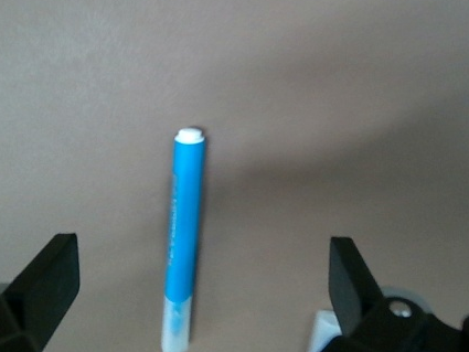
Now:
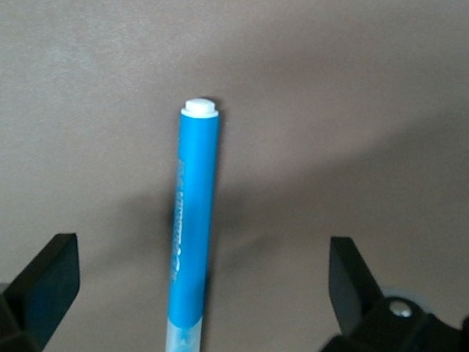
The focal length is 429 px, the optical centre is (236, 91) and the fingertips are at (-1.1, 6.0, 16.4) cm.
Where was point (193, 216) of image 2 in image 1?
[184, 219]
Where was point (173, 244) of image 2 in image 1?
[168, 237]
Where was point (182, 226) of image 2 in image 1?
[175, 225]
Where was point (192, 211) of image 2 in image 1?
[184, 215]
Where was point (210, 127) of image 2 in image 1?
[198, 151]
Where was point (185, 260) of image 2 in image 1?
[178, 250]
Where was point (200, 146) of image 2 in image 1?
[190, 165]
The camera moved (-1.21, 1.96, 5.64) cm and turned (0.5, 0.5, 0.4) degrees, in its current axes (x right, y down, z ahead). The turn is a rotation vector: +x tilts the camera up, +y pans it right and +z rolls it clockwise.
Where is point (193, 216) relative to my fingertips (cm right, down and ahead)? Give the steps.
Same point in image 1: (184, 219)
Lens distortion: small
Corrected for the turn = (184, 219) rotated by (-0.5, -0.5, -0.4) degrees = (181, 224)
Shift in x = 181 - 193 = -12 px
Pixels from centre = 181 - 236 = -55 px
Depth = (focal length · move right - pixels from centre · move ahead) / shift = (429 · (-1.21) - (-55) · 5.64) / (-12) = (-519.09 - (-310.2)) / (-12) = -208.89 / (-12) = 17.4 cm
Right of the camera = (x - centre x) · depth / focal length = (193 - 236) · 17.4 / 429 = -1.7 cm
Down from the camera = (y - centre y) · depth / focal length = (216 - 91) · 17.4 / 429 = 5.1 cm
From the fingertips = (right, down, depth) - fingertips = (-1.7, 5.1, 17.4) - (-1.1, 6.0, 16.4) = (-0.6, -0.9, 1.0) cm
Between the fingers? maybe
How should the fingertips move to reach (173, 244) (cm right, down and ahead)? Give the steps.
Same point in image 1: (168, 237)
Lens distortion: small
Corrected for the turn = (168, 237) rotated by (-0.5, -0.5, -0.4) degrees = (165, 242)
Shift in x = 165 - 173 = -8 px, too small to triangulate
Depth by eye ≈ 18.4 cm
Right of the camera = (x - centre x) · depth / focal length = (173 - 236) · 18.4 / 429 = -2.7 cm
Down from the camera = (y - centre y) · depth / focal length = (244 - 91) · 18.4 / 429 = 6.6 cm
From the fingertips = (right, down, depth) - fingertips = (-2.7, 6.6, 18.4) - (-1.1, 6.0, 16.4) = (-1.6, 0.6, 2.0) cm
Between the fingers? no
